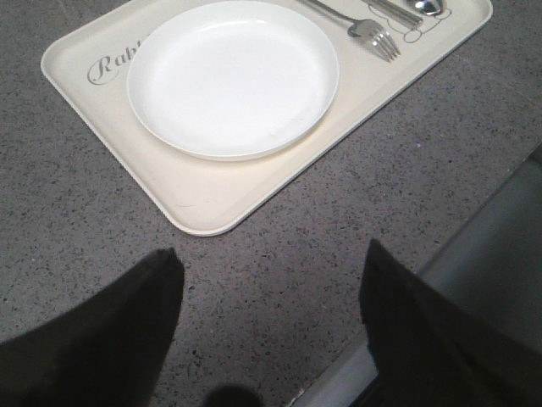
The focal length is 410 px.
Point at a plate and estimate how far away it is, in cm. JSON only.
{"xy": [232, 80], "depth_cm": 38.0}
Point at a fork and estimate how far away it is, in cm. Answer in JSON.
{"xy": [367, 29], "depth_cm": 40.9}
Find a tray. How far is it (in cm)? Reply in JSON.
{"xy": [206, 195], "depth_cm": 32.4}
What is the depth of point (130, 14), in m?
0.433
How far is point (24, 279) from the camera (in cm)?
29.7
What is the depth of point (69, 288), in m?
0.292
